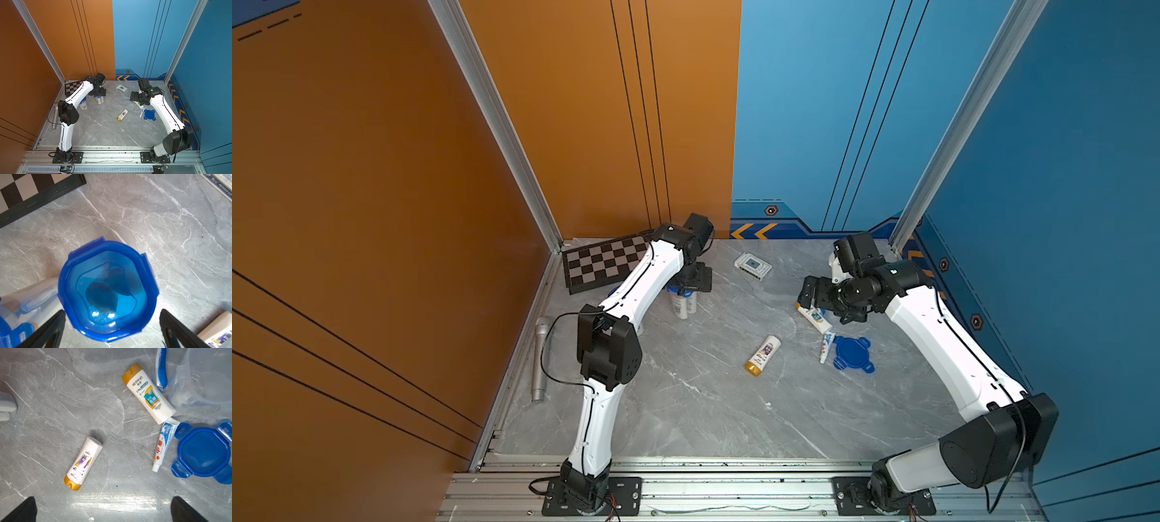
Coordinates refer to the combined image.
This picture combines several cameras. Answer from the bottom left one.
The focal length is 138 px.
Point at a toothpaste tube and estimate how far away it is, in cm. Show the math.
Location: (164, 446)
Endpoints: (153, 465), (173, 419)
Span in the image = √((173 − 153)² + (465 − 419)²) = 50 px
True span ≈ 9.6 cm
Depth = focal length × true span ÷ span in the image = 138 × 9.6 ÷ 50 = 26.5 cm
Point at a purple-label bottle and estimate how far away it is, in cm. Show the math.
Location: (83, 463)
Endpoints: (69, 487), (96, 439)
Span in the image = √((96 − 69)² + (487 − 439)²) = 55 px
True span ≈ 12.3 cm
Depth = focal length × true span ÷ span in the image = 138 × 12.3 ÷ 55 = 30.9 cm
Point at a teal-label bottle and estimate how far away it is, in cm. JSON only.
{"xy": [149, 393], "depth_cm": 26.9}
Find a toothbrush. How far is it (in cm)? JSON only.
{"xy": [161, 360], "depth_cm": 27.5}
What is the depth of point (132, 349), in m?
0.300
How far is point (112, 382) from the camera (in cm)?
31.2
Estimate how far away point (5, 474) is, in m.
0.393
